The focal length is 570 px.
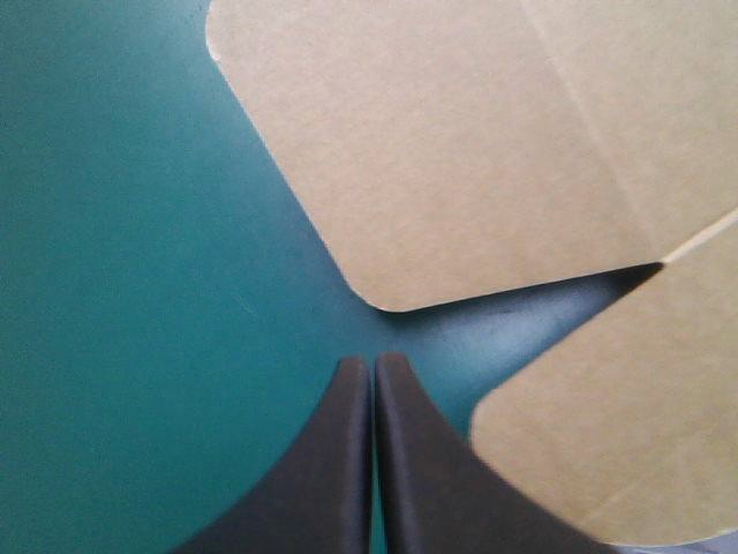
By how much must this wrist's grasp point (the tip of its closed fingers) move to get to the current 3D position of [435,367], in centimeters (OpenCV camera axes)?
(2.7, 1.7, 11.0)

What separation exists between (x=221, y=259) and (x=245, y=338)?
0.037 metres

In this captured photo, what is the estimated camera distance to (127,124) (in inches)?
10.84

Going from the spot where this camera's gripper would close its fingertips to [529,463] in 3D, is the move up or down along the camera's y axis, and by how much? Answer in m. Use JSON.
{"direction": "down", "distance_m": 0.048}

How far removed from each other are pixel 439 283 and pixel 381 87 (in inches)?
3.32

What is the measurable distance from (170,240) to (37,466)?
0.110 metres

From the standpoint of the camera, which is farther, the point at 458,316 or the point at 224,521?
the point at 458,316

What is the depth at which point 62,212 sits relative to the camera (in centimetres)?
26.9

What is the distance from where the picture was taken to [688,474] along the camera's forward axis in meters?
0.205

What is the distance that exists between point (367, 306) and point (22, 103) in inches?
7.93

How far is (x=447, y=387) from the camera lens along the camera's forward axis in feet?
0.749

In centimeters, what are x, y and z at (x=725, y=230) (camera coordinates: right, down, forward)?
(13.7, -0.7, 21.8)

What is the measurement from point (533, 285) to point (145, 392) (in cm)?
16.9

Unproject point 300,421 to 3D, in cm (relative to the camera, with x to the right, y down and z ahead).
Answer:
(-2.6, 7.1, 23.4)

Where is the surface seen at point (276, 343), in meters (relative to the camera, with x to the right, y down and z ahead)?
(-0.037, 0.040, 0.241)

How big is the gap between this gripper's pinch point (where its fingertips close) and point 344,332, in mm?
119

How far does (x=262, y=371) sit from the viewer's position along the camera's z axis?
0.240 metres

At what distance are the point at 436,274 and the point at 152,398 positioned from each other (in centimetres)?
13.1

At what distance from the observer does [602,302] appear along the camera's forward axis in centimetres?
22.7

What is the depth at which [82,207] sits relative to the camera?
0.269m

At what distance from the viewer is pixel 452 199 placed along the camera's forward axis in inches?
9.06

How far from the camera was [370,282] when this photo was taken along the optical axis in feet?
0.765

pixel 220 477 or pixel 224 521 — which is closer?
pixel 224 521

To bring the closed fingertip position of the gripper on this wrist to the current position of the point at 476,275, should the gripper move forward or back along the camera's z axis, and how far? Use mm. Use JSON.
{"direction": "forward", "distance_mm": 108}

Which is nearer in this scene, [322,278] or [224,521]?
[224,521]
